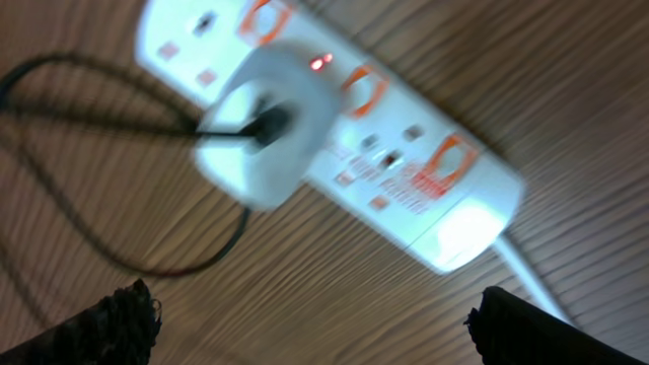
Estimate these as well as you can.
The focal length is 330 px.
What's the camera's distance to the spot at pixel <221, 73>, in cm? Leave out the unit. 16.0
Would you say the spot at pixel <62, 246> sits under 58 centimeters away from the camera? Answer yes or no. Yes
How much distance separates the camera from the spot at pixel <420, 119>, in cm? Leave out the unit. 15.5
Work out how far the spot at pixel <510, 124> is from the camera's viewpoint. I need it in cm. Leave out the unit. 16.9
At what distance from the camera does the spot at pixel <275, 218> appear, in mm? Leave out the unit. 221
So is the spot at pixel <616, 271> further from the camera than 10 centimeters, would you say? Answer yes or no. Yes
